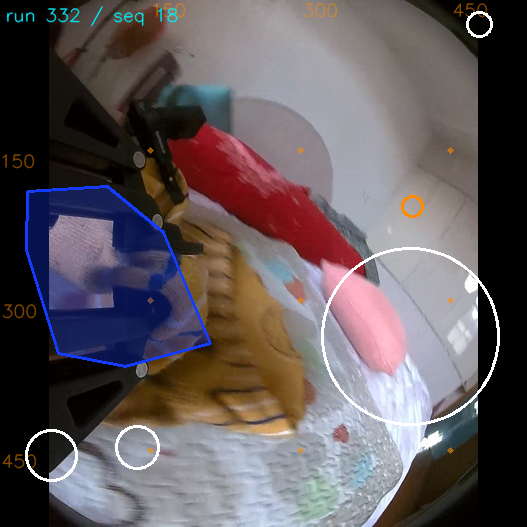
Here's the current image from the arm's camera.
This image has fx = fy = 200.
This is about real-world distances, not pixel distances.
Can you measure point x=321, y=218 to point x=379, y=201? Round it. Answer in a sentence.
The distance from point x=321, y=218 to point x=379, y=201 is 1.8m.

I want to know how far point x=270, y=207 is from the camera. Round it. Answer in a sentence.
Along the camera's viewing axis, point x=270, y=207 is 0.7m out.

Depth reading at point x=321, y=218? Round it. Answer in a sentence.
From where the picture was taken, point x=321, y=218 is about 0.8m away.

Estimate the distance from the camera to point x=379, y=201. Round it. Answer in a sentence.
Measured from the camera, point x=379, y=201 is 2.0m away.

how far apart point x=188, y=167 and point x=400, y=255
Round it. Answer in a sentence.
From point x=188, y=167 to point x=400, y=255 it is 2.1m.

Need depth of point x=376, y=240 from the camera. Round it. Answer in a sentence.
From where the picture was taken, point x=376, y=240 is about 2.0m away.

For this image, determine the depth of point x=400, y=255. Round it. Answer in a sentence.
The camera sees point x=400, y=255 at a depth of 1.7m.

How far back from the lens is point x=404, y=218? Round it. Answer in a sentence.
By my estimate, point x=404, y=218 is 1.7m from the camera.

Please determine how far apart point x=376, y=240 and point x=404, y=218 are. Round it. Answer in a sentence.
In the real scene, point x=376, y=240 and point x=404, y=218 are separated by 0.4m, point to point.

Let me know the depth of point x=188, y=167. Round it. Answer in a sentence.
The camera's distance to point x=188, y=167 comes out to 0.6m.

